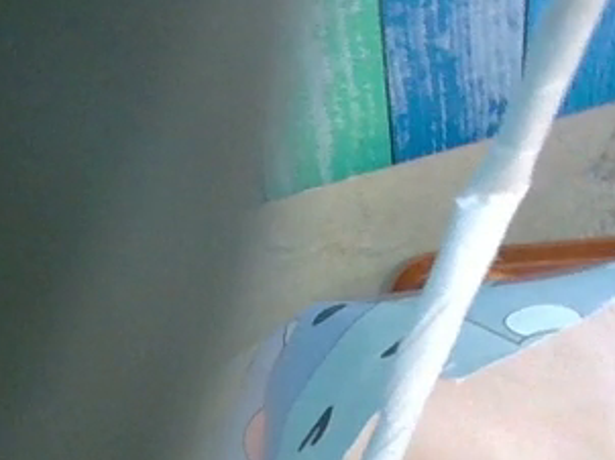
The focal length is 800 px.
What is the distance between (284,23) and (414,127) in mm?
124

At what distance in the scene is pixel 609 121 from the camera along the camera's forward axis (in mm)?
553

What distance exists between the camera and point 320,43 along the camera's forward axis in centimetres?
50.4

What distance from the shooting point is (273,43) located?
1.622ft

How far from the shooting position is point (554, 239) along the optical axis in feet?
1.568

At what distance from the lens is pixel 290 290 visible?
47.3 centimetres

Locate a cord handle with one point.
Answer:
[506,176]

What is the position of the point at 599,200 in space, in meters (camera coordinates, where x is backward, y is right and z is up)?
(-0.498, 0.178, 0.017)

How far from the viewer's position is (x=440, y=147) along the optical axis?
57.5cm

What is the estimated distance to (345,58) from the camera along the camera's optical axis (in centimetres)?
51.5

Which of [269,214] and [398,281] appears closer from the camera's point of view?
[398,281]

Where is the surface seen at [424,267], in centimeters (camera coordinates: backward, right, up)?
(-46.0, 6.6, -2.2)

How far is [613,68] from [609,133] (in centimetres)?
5.7

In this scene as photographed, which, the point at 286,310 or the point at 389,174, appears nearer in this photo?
the point at 286,310

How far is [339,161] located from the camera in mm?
558

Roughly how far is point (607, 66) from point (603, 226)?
0.146 meters

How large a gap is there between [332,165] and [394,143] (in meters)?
0.045
